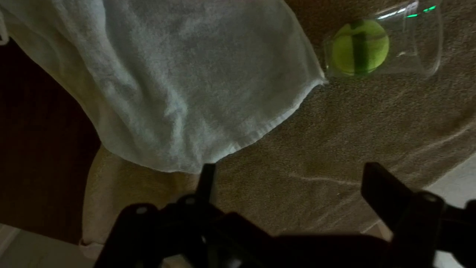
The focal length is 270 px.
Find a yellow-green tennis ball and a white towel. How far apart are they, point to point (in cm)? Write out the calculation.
Yellow-green tennis ball: pixel (361, 44), depth ≈ 30.2 cm
White towel: pixel (187, 73), depth ≈ 37.0 cm
Difference across the image ≈ 20.6 cm
Depth difference = 37.0 - 30.2 = 6.8 cm
Distance = √(difference across the image² + depth difference²) = √(20.6² + 6.8²) = 21.7 cm
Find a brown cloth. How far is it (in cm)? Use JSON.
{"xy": [395, 120], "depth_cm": 43.0}
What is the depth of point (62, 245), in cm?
186.2
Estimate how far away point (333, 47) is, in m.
0.326
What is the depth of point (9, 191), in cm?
54.3
